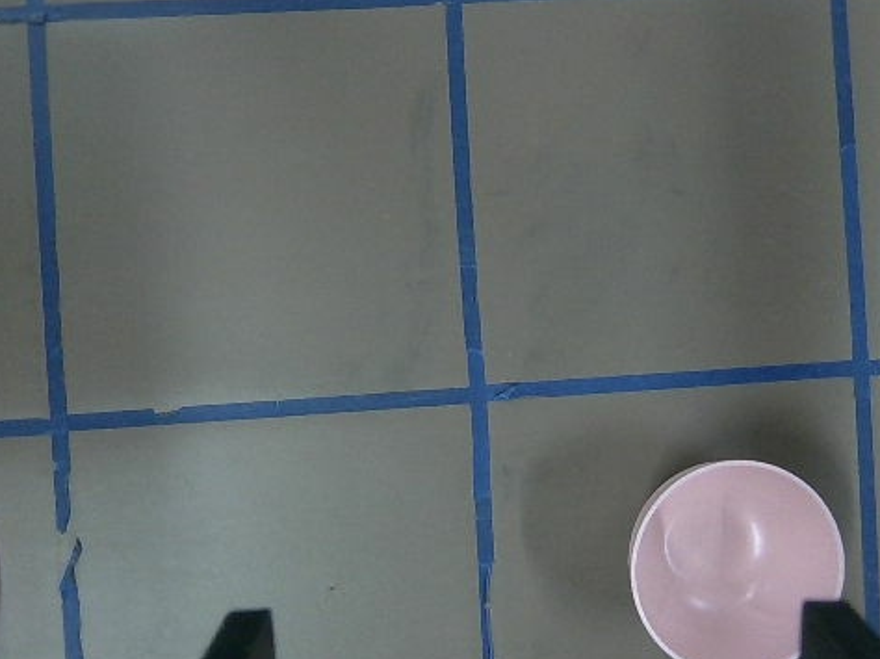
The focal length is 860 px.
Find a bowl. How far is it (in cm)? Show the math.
Pixel: (734, 544)
Endpoints: (670, 653), (794, 475)
Size in pixels = sqrt((794 - 670)^2 + (653 - 475)^2) = 217 px
Real size: about 12.2 cm
Depth = focal length * real size / size in pixels = 860 * 12.2 / 217 = 48.4 cm
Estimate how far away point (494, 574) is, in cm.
51.4
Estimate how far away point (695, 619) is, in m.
0.51
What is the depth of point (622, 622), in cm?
52.1
